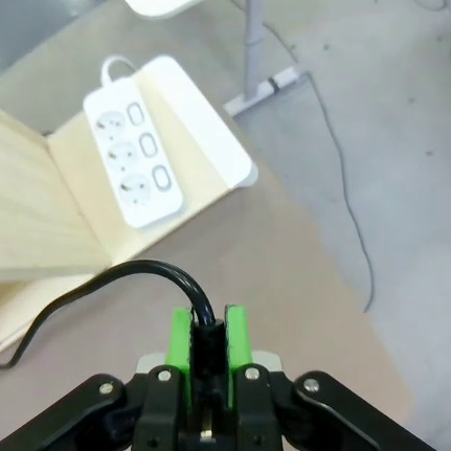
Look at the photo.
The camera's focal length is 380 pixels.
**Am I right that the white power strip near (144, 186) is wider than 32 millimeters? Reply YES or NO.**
YES.

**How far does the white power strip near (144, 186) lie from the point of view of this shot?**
16.1 inches.

